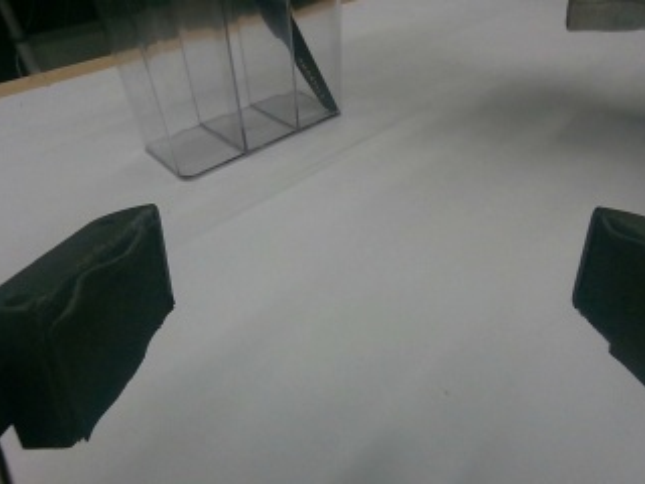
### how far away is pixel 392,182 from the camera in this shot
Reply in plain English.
Looking through the camera, pixel 392,182 is about 25.4 cm away.

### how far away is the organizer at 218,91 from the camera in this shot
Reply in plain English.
Looking through the camera, the organizer at 218,91 is about 24.3 cm away.

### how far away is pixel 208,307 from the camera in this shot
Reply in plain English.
Looking through the camera, pixel 208,307 is about 19.0 cm away.

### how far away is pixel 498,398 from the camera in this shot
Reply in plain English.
Looking through the camera, pixel 498,398 is about 15.2 cm away.

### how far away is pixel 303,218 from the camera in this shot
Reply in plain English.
Looking through the camera, pixel 303,218 is about 23.3 cm away.

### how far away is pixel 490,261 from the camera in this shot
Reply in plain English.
Looking through the camera, pixel 490,261 is about 20.4 cm away.

